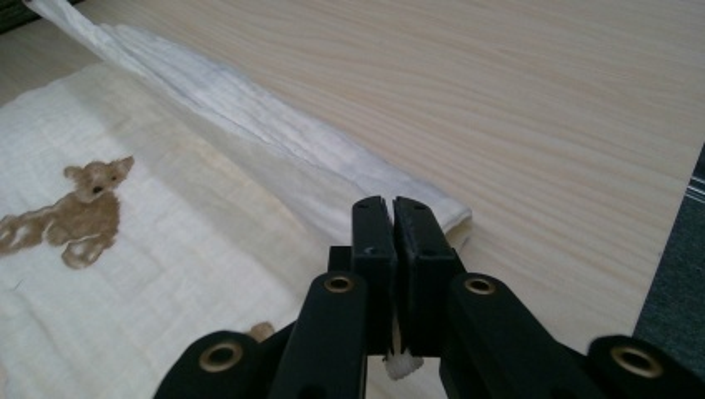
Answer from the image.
What's the distance between point (607, 70) and the cloth seen at (208, 250) in mm? Say it as you would aloud.
Two hundred seventy-four millimetres.
Range to the cloth seen at (208, 250) in mm? Say it as you would aloud.
One hundred seventy-five millimetres.
Tell me the distance from the viewpoint to point (607, 70). Give it in mm. Say it as you would aloud.
Two hundred forty-one millimetres.
